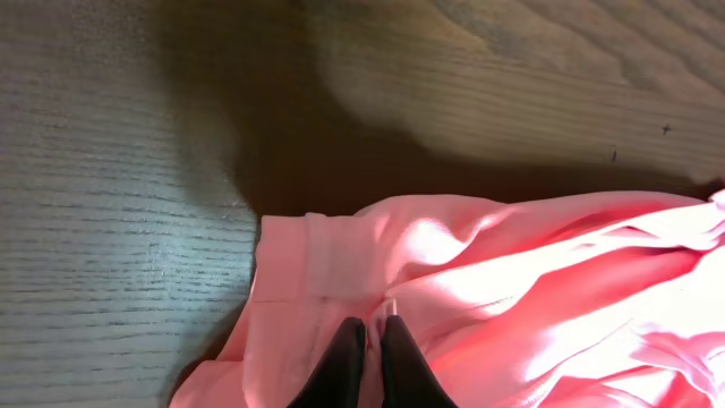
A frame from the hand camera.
More than 10 centimeters between the camera and the spot at pixel 522,170?
yep
More than 8.2 centimeters between the camera and the spot at pixel 615,91?
yep
More than 6 centimeters between the camera and the spot at pixel 53,82?
yep
More than 20 centimeters between the camera and the spot at pixel 313,59?
nope
More than 6 centimeters between the camera and the spot at pixel 103,254?
yep
More than 6 centimeters between the camera and the spot at pixel 265,136?
yep
